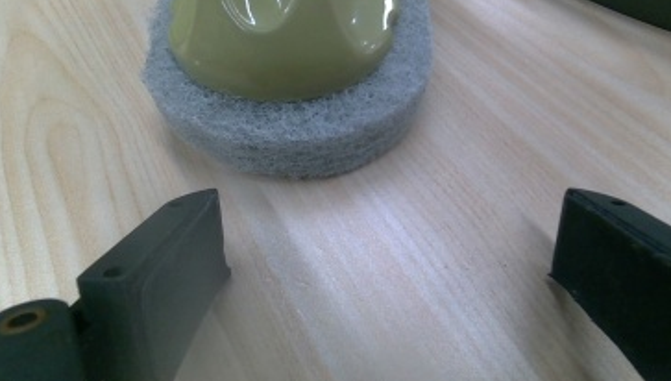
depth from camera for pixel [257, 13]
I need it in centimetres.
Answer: 8.6 centimetres or so.
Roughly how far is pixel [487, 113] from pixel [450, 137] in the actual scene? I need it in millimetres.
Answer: roughly 15 millimetres
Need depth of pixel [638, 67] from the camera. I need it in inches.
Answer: Estimated at 5.1 inches.
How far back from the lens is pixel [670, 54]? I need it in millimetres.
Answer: The camera is 131 millimetres from pixel [670, 54].
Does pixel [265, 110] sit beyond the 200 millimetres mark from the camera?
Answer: No.
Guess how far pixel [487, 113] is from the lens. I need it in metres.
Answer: Depth: 0.123 metres.
